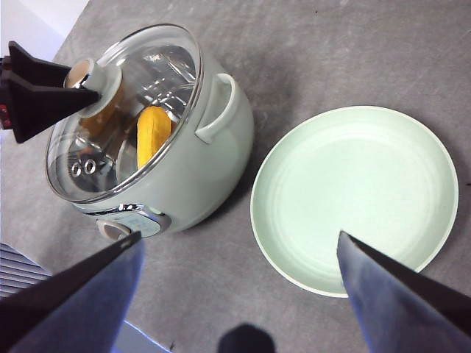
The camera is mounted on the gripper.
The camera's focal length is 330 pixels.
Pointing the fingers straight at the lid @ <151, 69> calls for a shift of 12 centimeters to the left and 4 centimeters up.
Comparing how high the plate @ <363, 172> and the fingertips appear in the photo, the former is higher.
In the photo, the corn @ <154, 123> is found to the left of the gripper.
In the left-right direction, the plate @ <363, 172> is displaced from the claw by 13 centimeters to the right.
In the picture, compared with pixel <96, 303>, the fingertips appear higher.
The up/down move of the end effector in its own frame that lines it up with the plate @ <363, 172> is 5 centimeters down.
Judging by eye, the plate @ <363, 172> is 35 centimeters from the camera.
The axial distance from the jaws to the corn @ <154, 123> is 32 centimeters.
